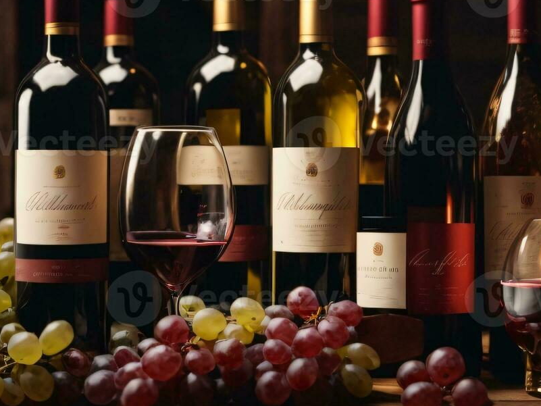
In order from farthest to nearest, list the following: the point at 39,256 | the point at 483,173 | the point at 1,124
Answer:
the point at 1,124 → the point at 483,173 → the point at 39,256

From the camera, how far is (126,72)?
125 cm

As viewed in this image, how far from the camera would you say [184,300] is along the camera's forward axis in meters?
1.04

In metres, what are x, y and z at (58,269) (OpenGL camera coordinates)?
(-0.21, -0.06, -0.95)

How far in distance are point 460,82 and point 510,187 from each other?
173cm

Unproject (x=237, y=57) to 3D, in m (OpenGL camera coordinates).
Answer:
(-0.04, 0.17, -1.13)

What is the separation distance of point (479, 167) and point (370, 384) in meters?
0.31

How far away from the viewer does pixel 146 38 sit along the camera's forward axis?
8.64ft

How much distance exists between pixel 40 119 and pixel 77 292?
0.17 meters

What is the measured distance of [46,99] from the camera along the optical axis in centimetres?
97

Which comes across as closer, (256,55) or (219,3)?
(219,3)

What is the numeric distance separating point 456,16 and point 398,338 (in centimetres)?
191

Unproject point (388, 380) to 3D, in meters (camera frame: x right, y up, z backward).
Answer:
(0.12, -0.18, -1.02)

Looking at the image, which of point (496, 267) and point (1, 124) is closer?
point (496, 267)

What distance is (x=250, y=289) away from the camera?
3.65 feet

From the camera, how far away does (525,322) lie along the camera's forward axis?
3.06ft

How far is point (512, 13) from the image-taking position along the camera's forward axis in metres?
1.07

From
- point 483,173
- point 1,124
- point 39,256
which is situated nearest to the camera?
point 39,256

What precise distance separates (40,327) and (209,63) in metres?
0.36

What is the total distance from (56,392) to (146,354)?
10cm

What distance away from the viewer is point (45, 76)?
985 mm

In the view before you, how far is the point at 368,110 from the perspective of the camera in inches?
48.6
